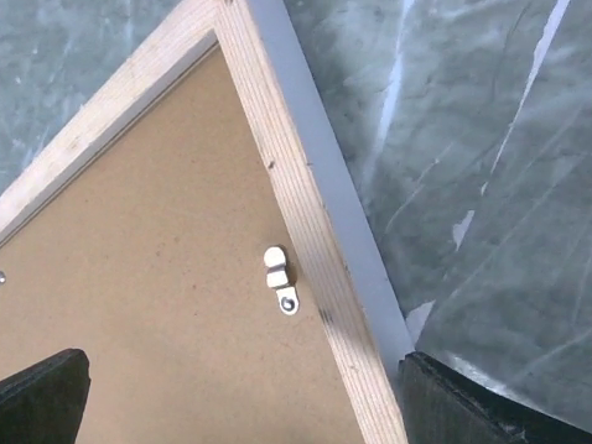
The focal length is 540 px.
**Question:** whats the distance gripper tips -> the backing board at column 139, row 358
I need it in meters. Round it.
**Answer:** 0.12 m

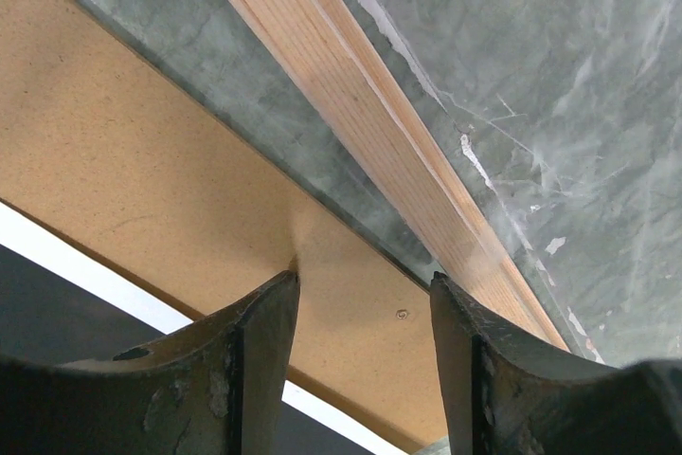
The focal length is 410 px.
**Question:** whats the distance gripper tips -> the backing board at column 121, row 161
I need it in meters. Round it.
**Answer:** 0.09 m

